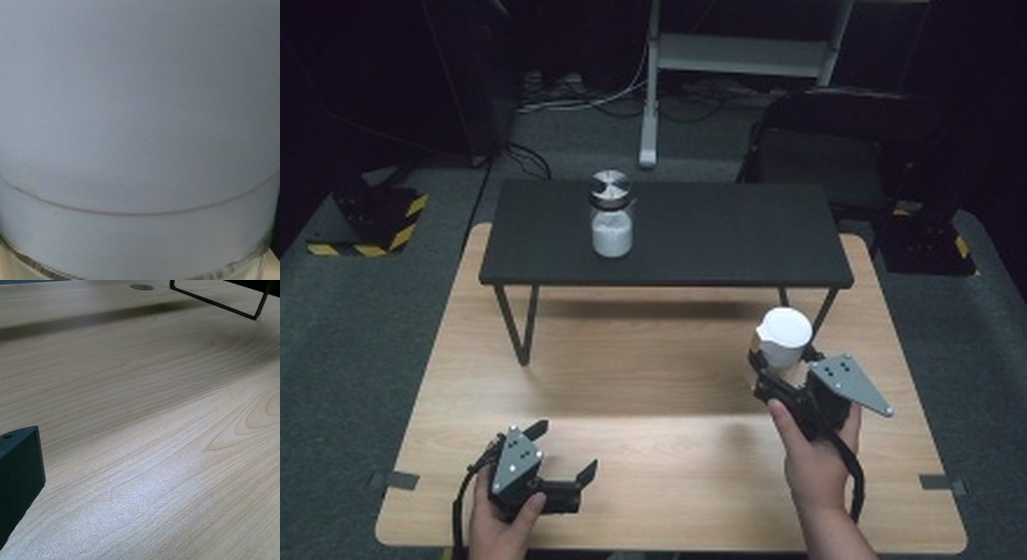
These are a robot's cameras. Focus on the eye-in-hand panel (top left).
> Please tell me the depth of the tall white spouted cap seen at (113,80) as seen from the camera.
5 centimetres
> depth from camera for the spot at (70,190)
6 centimetres
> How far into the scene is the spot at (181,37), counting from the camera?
5 centimetres
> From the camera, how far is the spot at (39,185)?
6 centimetres
